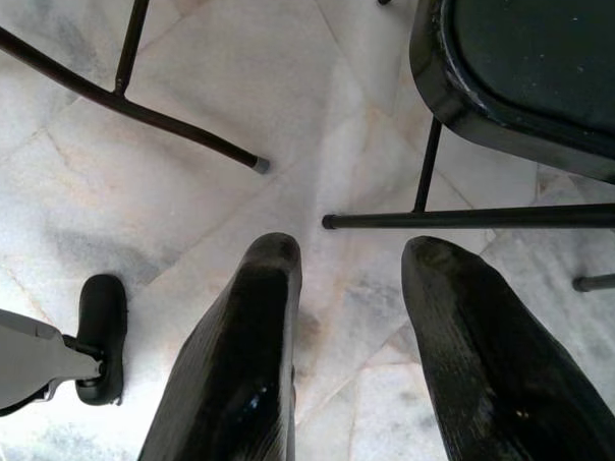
### If you measured straight from point <116, 285> to point <518, 267> with a ruler, what would you get, in centimetres? Roughly is fine. Write numbers in words.
Sixty-seven centimetres.

### If you measured straight from point <198, 46> to point <74, 64> with a ruler, what would you get, in centimetres? Roughly is fine. Write numbers in words.
Twenty-one centimetres.

### If you measured straight from point <520, 262> to point <208, 94> with a ruler, what would you get, in centimetres? Roughly is fine. Write numbers in words.
Sixty-one centimetres.

### Let me know whether point <518, 267> is farther from the camera than 50 centimetres. Yes or no?
Yes.

### Find the depth of point <74, 64>. Give it in centimetres. Roughly is fine. Write numbers in words.
Sixty-nine centimetres.

